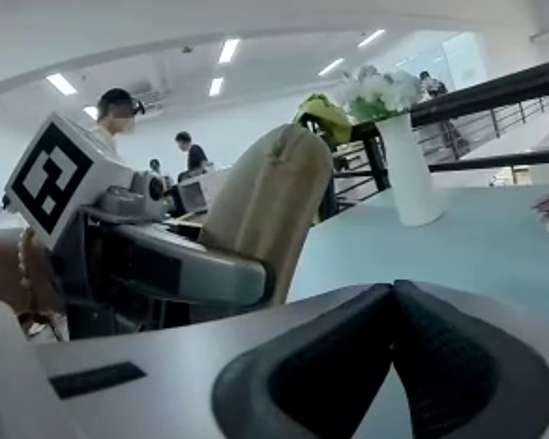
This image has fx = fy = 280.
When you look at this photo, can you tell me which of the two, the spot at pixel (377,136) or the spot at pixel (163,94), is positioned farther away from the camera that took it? spot at pixel (163,94)
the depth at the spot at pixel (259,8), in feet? 7.1
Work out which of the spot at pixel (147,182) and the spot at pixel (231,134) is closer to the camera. spot at pixel (147,182)
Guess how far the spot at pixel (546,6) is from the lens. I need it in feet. 8.8
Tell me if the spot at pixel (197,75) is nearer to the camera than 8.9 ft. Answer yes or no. no
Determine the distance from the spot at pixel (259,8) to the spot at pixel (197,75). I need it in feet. 8.2
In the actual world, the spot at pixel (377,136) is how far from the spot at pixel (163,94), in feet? 14.0
